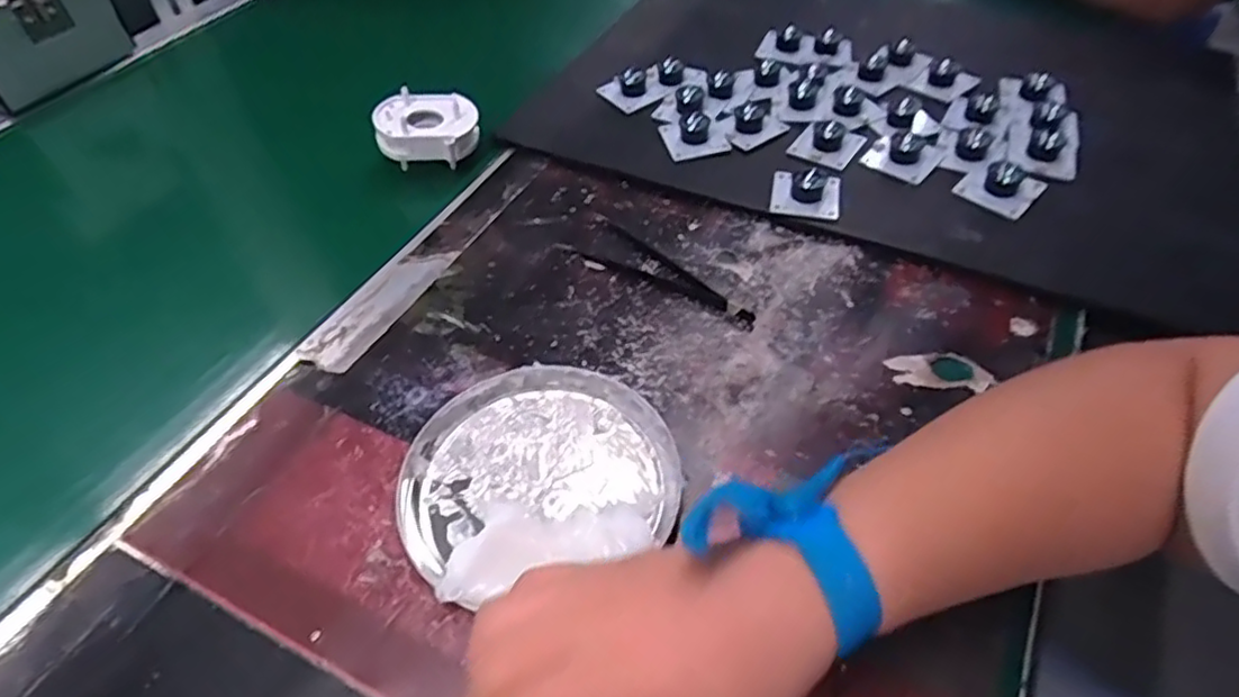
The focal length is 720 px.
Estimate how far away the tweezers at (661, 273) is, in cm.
43.7
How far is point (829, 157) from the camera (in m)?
0.491
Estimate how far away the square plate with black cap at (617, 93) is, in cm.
55.9
